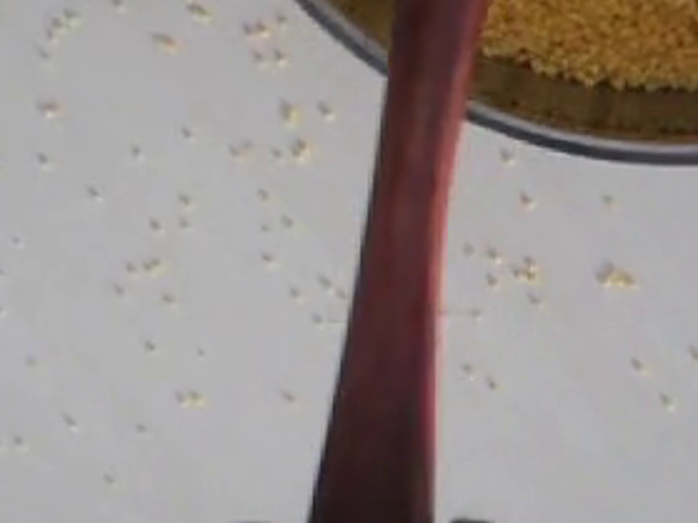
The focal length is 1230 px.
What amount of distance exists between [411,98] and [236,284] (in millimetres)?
147

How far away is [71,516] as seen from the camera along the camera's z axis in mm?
273

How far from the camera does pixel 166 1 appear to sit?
0.23m

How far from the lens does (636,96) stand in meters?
0.18

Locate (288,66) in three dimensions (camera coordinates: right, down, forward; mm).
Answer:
(-11, -37, 233)

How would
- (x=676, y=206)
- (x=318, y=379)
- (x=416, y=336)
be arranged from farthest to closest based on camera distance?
(x=318, y=379) → (x=676, y=206) → (x=416, y=336)

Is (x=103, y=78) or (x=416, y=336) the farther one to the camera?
(x=103, y=78)

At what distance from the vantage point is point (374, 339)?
0.344ft

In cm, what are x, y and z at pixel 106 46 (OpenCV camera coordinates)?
(-4.7, -4.2, 24.0)

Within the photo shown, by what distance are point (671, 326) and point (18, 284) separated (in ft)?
0.44

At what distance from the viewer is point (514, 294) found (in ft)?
0.78

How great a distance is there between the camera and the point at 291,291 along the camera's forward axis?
247 mm

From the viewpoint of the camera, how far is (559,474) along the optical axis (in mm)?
247

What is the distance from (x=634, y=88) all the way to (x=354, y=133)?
6.8 centimetres

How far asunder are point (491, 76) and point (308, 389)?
0.315 ft

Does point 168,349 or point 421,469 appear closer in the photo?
point 421,469

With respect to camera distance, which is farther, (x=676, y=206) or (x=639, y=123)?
(x=676, y=206)

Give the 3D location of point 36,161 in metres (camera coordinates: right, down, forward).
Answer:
(-0.063, -0.020, 0.250)

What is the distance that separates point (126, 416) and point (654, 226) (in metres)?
0.12

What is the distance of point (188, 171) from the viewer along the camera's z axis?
24.4 centimetres

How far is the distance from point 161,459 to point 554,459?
0.08 m

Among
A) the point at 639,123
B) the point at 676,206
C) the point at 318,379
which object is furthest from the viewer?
the point at 318,379

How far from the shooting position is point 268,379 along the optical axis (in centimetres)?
25.4
